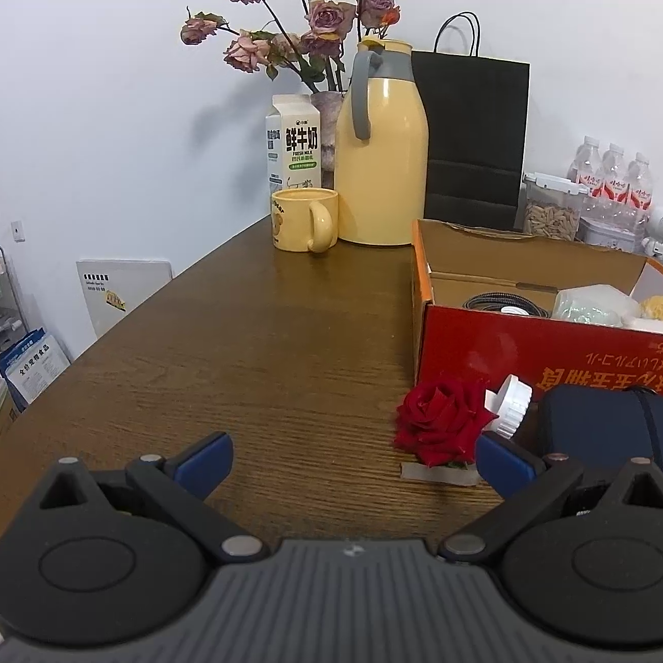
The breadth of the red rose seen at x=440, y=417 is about 5cm.
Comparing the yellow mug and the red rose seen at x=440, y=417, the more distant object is the yellow mug.
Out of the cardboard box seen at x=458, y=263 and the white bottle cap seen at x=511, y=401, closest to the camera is the white bottle cap.
